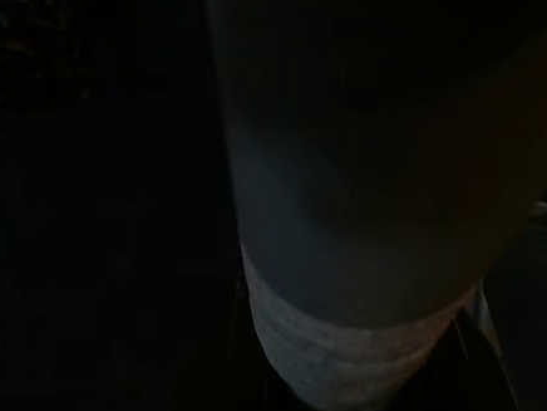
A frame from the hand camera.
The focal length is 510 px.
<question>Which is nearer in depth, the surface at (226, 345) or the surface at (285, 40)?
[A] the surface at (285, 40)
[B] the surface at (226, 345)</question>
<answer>A</answer>
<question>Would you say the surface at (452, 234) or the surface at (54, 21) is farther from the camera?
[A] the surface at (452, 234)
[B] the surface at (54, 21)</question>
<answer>B</answer>
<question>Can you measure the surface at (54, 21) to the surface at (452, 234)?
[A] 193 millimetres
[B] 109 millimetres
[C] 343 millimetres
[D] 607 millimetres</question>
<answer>D</answer>
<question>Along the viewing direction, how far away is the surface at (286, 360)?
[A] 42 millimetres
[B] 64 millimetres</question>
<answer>B</answer>
